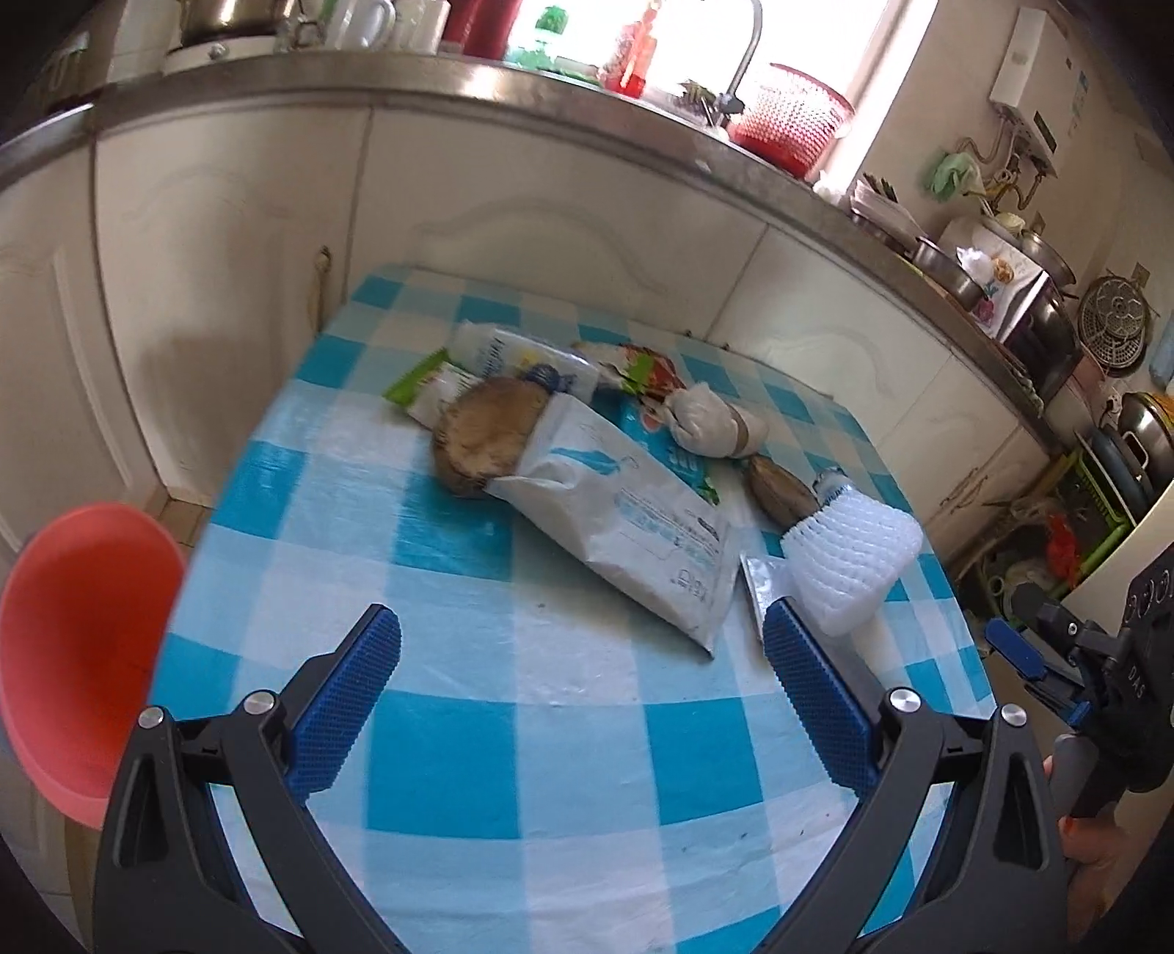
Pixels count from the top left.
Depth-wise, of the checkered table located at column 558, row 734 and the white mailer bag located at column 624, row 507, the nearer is the checkered table.
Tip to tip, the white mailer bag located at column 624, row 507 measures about 14 centimeters.
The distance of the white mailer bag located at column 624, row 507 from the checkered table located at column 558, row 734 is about 12 centimeters.
